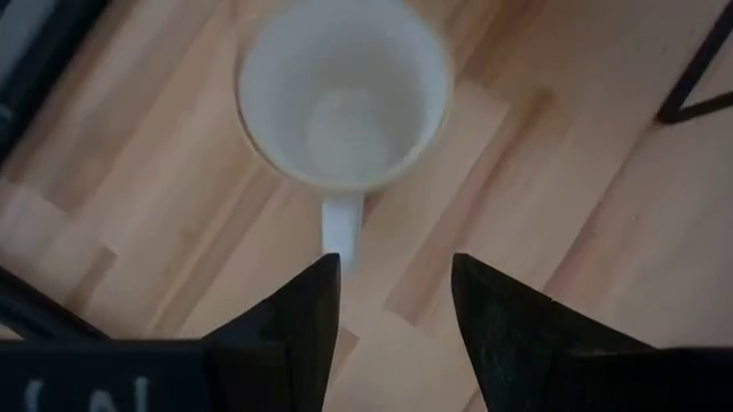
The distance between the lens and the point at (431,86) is 0.160 metres.
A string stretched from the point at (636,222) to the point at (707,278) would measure 0.068 metres.
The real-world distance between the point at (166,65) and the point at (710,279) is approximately 0.440 metres.
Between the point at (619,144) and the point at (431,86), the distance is 0.198 metres.
